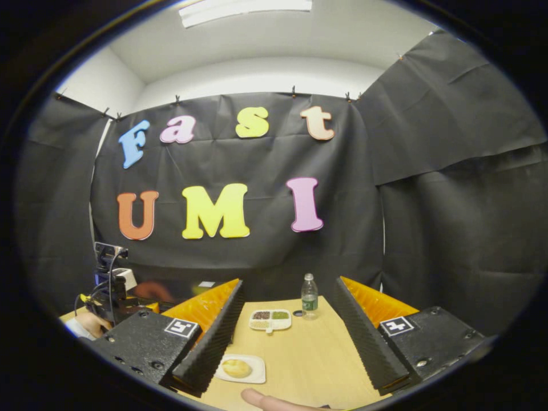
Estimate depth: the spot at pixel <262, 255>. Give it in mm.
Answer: About 858 millimeters from the camera.
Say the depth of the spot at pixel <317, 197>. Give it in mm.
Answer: Roughly 936 millimeters from the viewpoint.
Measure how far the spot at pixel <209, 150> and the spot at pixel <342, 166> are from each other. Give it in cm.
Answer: My estimate is 76 centimeters.
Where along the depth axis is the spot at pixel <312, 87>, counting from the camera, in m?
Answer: It's roughly 1.10 meters from the lens.
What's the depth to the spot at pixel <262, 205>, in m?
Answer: The spot at pixel <262, 205> sits about 0.91 meters away.
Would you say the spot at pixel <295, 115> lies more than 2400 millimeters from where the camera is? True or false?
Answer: False
